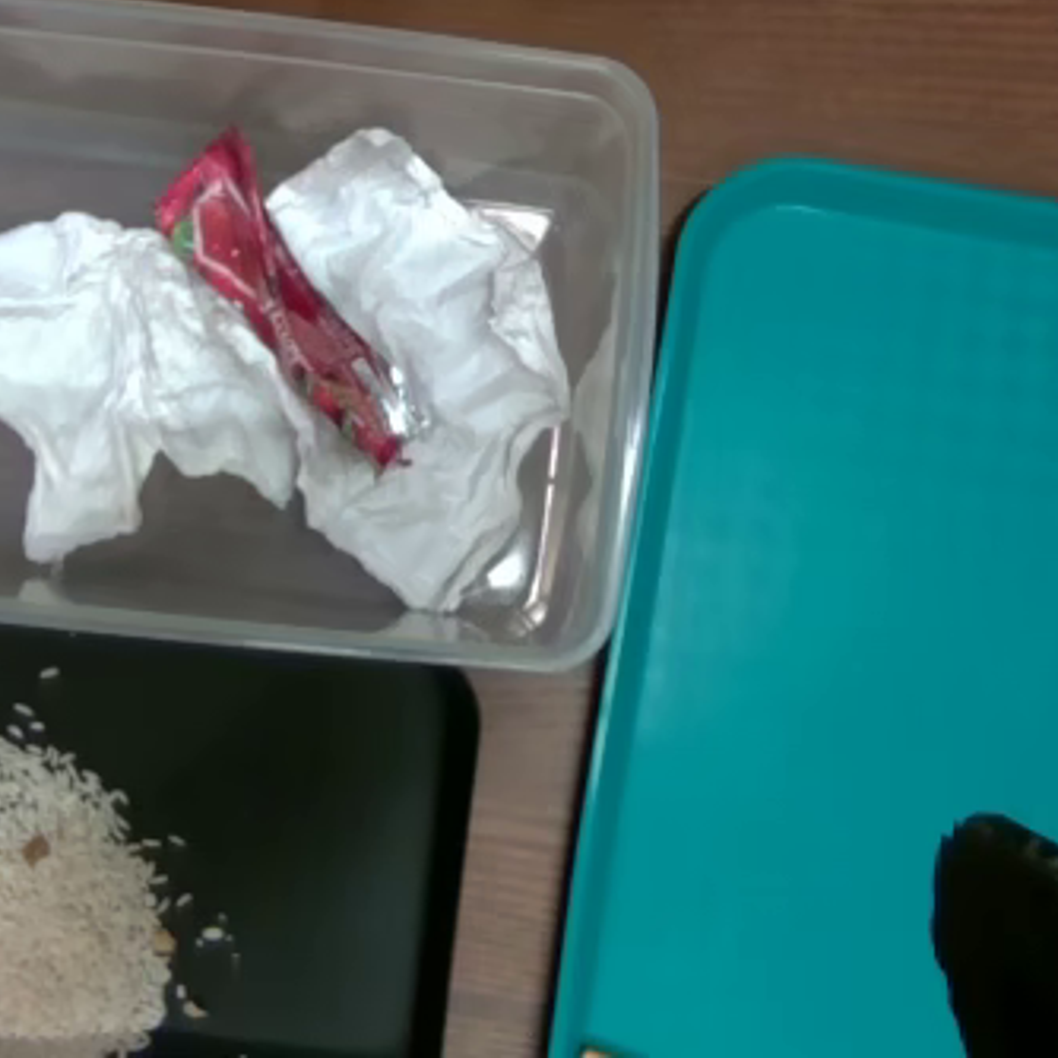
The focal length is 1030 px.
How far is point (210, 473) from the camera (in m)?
0.39
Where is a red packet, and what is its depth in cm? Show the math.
Location: (216, 229)
Opposite edges: (191, 165), (386, 465)
Apparent span = √((386 - 191)² + (465 - 165)²) = 358 px
Real span ≈ 12.7 cm
Distance = focal length × real span / apparent span = 1030 × 12.7 / 358 = 36.5 cm
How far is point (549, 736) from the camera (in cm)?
39.7
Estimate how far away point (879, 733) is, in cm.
39.8
